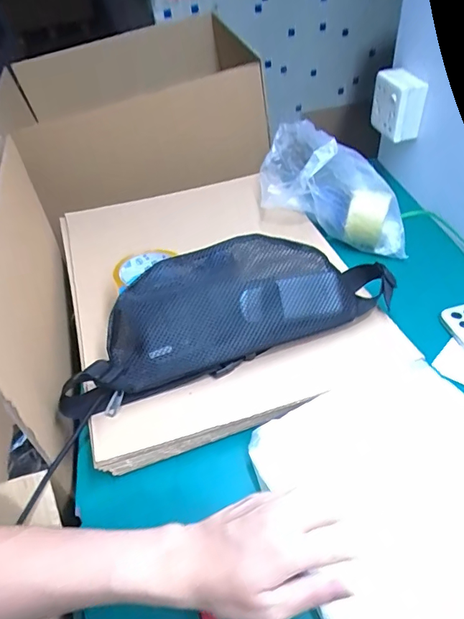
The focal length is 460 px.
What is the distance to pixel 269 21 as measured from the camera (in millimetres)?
1368

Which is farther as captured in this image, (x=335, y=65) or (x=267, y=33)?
(x=335, y=65)

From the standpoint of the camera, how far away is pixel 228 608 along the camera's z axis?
31.8 centimetres

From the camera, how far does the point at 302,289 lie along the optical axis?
1.766 feet

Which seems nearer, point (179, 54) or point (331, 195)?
point (331, 195)

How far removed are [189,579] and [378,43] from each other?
5.440ft

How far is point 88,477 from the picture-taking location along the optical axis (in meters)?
0.480

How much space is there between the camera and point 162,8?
123.5 centimetres

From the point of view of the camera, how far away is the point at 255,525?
33.6cm

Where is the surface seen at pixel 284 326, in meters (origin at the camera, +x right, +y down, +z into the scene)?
(0.060, 0.019, 0.524)

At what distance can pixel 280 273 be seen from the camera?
0.541 metres

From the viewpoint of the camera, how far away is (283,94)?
1549 millimetres

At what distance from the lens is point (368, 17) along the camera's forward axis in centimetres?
144.7

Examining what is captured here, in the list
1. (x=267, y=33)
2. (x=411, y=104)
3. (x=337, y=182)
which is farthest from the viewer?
(x=267, y=33)

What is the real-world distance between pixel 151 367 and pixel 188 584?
22.1cm

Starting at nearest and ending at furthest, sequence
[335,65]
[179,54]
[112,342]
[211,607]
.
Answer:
[211,607] < [112,342] < [179,54] < [335,65]

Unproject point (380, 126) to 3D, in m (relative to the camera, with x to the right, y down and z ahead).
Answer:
(0.260, -0.321, 0.806)

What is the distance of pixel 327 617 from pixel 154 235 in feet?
2.208

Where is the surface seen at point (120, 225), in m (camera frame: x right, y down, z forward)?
(-0.196, -0.148, 0.806)

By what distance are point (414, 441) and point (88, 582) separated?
0.333 metres

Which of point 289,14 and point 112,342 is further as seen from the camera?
point 289,14

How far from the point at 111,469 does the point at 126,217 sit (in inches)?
18.68

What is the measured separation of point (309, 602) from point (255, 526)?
0.195 ft
